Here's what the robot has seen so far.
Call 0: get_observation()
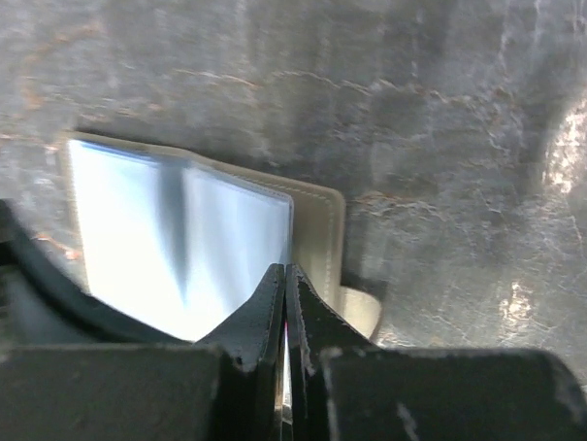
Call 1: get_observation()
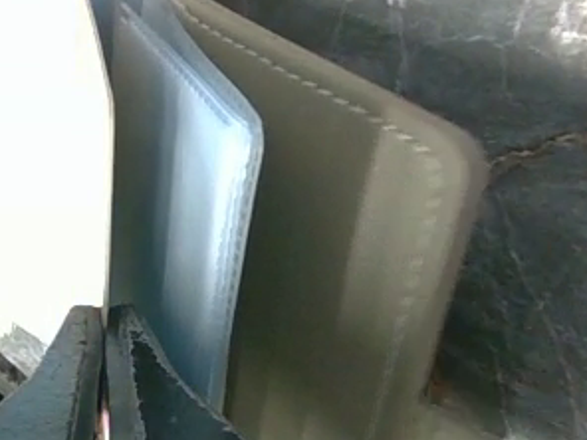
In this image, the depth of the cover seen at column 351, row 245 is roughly 128 millimetres.
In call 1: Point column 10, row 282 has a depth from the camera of 194 millimetres.
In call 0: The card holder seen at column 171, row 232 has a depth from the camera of 201 millimetres.
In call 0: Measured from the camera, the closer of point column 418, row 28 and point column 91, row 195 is point column 418, row 28.
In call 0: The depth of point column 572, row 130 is 120 millimetres.
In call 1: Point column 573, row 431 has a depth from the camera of 128 millimetres.
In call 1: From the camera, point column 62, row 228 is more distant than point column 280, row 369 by 32 millimetres.
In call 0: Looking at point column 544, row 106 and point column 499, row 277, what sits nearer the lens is point column 544, row 106.
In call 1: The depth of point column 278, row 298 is 141 millimetres.
